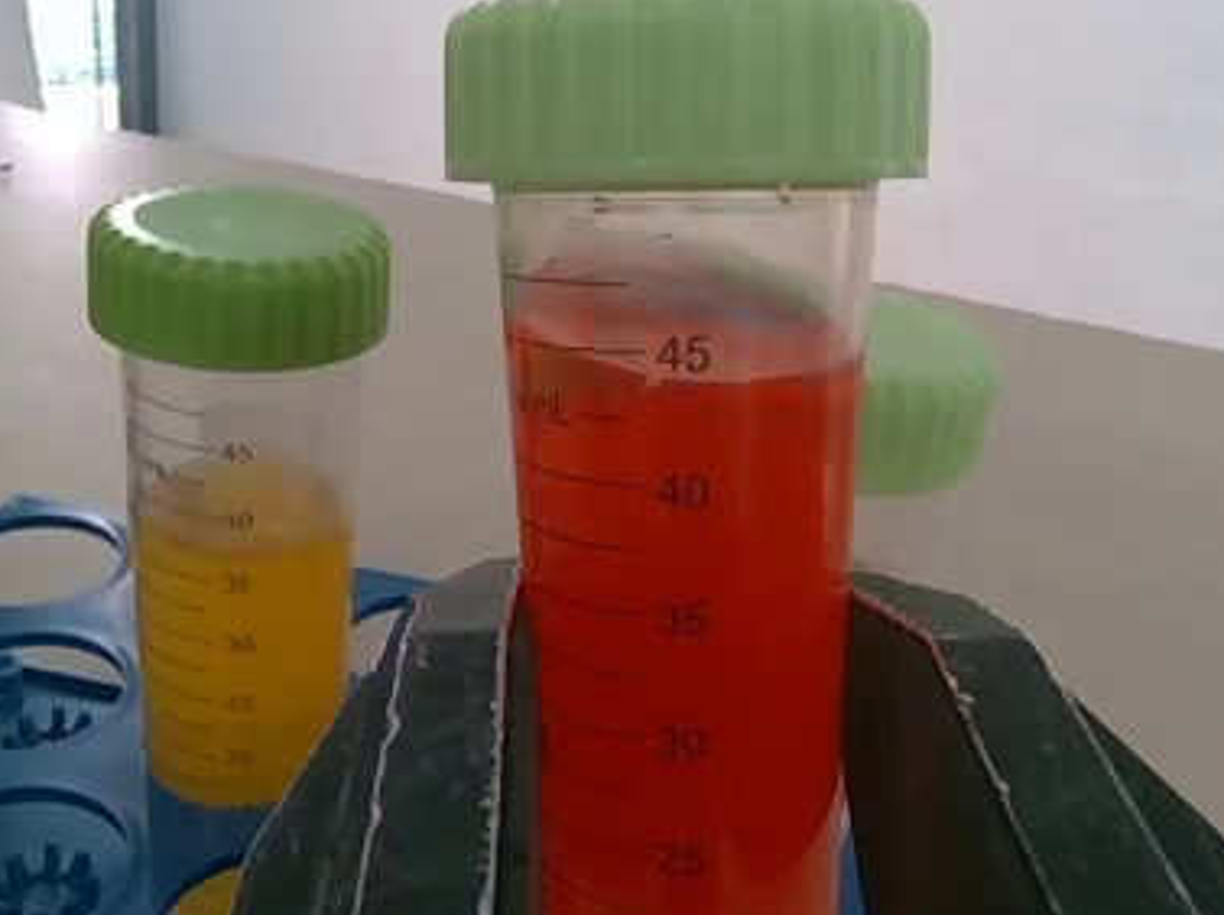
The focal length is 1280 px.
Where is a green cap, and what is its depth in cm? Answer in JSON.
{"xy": [670, 82], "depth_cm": 7.5}
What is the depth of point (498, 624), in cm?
8.6
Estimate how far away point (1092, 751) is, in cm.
7.0
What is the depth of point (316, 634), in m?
0.164
